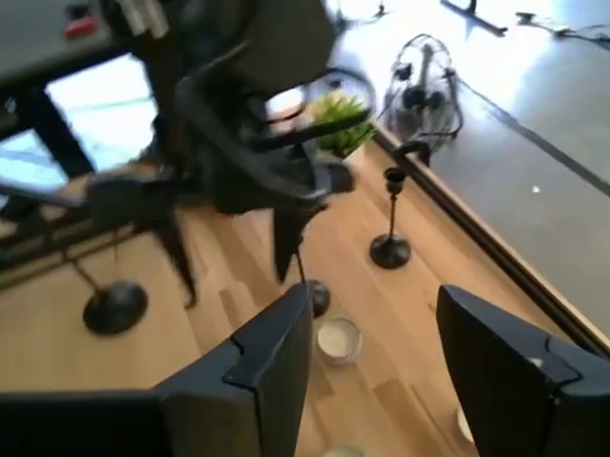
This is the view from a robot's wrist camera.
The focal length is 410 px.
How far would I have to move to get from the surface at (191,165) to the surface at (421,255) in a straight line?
~48.2 cm

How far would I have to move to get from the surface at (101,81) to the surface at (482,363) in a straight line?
~342.7 cm

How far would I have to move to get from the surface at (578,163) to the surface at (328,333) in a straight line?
~201.6 cm

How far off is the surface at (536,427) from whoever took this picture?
5.9 cm, roughly.

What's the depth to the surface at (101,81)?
299.6 cm.

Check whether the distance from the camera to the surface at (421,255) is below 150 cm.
Yep.

